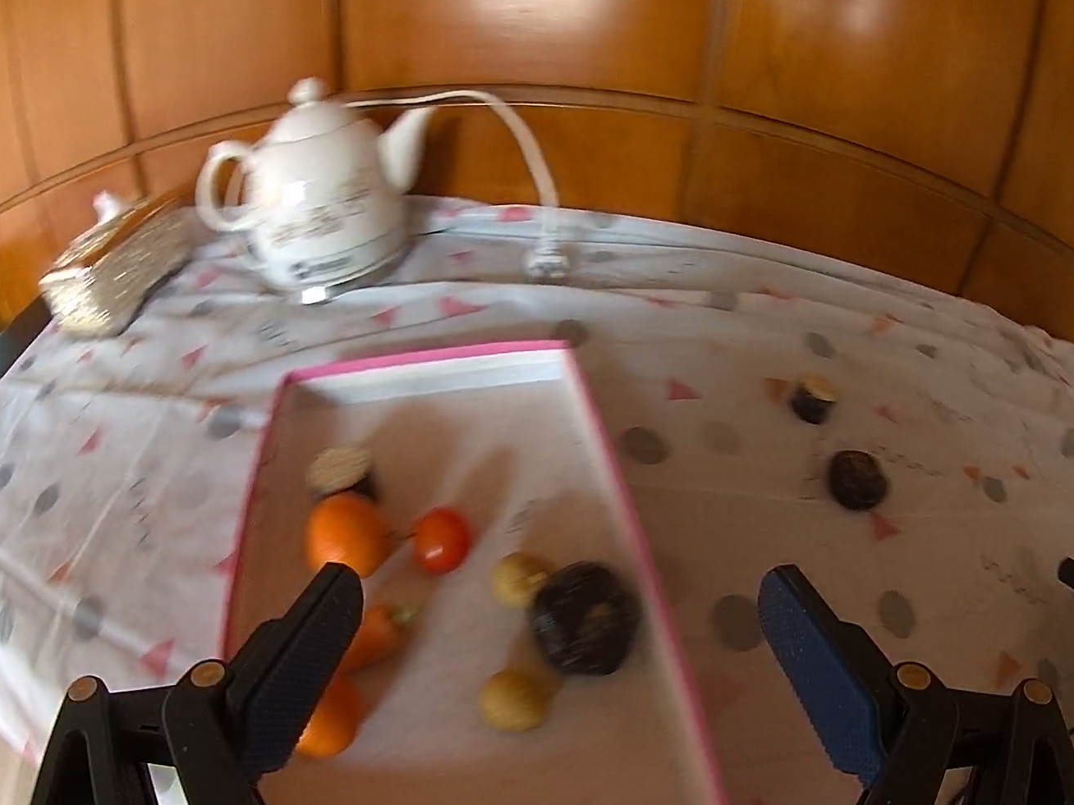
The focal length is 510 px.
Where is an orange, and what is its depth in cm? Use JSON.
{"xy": [346, 526], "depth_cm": 20.6}
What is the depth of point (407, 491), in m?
0.27
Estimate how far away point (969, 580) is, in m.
0.24
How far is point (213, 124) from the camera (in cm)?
44.9
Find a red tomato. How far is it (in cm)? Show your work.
Position in the image: (442, 537)
Opposite edges: (427, 513), (455, 568)
Apparent size = √((455 − 427)² + (568 − 513)²) = 62 px
True size ≈ 2.8 cm
Depth = focal length × true size / apparent size = 510 × 2.8 / 62 = 23.0 cm
